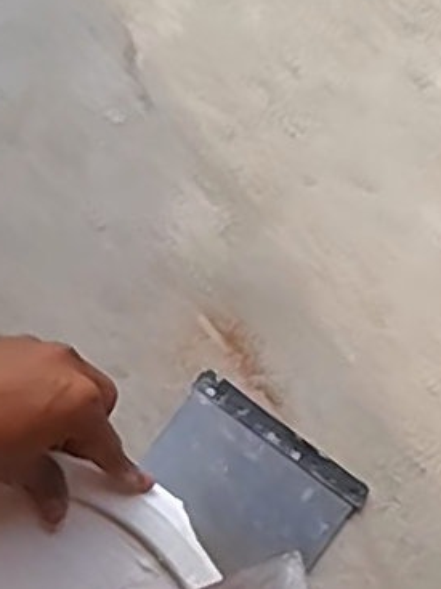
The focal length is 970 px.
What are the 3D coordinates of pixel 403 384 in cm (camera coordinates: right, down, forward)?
(11.2, 5.6, 61.5)

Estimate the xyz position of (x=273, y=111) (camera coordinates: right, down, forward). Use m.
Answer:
(0.033, -0.118, 0.649)

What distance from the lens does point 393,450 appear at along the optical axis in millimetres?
604

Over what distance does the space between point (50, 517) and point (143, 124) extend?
25.8 cm

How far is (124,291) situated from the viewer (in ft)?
1.990

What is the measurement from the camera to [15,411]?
47.2cm

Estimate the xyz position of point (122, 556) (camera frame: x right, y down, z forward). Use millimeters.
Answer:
(-57, 153, 556)

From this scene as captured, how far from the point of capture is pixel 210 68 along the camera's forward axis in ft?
2.130

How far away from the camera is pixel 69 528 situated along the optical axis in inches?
21.97

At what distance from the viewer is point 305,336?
2.017ft

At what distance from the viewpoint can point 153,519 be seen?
55.8 cm

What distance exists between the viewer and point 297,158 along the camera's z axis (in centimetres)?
64.6

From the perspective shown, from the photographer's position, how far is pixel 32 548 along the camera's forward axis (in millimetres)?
556
